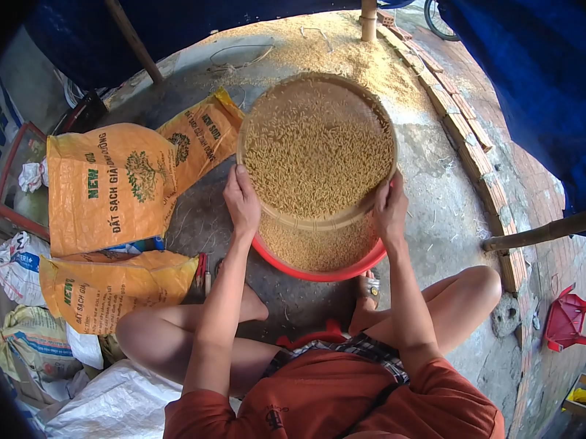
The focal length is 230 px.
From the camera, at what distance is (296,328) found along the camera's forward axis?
641 millimetres

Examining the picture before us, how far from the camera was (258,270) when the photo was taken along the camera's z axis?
2.268 ft

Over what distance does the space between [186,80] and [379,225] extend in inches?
48.79

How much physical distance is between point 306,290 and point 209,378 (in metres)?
0.466

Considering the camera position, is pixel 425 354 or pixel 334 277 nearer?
pixel 425 354

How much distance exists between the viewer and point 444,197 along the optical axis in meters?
0.733

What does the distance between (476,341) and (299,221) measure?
0.857 metres

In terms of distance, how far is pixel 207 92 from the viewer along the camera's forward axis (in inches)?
36.48

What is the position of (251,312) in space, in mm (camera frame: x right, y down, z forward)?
(-118, 256, 577)

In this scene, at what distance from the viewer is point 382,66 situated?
0.900m

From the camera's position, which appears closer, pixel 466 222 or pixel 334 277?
pixel 334 277

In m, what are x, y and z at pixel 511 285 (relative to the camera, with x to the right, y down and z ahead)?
(0.866, 0.268, 0.544)

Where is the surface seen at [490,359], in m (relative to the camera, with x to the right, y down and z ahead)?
(0.808, 0.594, 0.516)

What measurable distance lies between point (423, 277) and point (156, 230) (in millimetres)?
879

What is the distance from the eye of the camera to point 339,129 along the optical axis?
32.2 centimetres

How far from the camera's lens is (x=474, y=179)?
721mm

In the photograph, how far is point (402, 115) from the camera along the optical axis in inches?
33.58

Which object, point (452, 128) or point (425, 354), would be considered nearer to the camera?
point (425, 354)

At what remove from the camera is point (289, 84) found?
0.280m

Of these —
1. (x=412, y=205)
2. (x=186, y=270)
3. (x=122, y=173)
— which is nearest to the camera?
(x=122, y=173)

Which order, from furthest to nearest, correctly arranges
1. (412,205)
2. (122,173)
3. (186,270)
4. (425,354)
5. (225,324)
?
(412,205)
(186,270)
(122,173)
(225,324)
(425,354)

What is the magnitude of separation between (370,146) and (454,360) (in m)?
0.840

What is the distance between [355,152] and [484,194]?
77.9 cm
